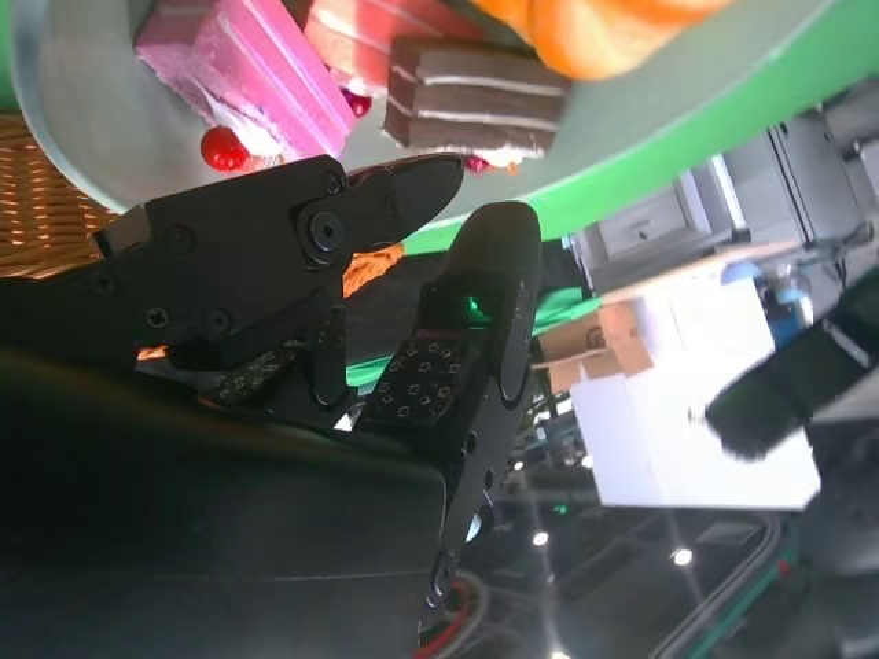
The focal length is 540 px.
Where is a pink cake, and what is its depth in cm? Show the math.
Position in the image: (234, 74)
Edges: (206, 119), (299, 30)
Size in pixels = sqrt((299 - 206)^2 + (119 - 30)^2) = 129 px
Actual size: about 3.9 cm
Distance from the camera = focal length * actual size / size in pixels = 540 * 3.9 / 129 = 16.3 cm
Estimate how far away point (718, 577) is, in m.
4.416
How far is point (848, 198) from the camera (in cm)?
243.3
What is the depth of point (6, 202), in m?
0.199
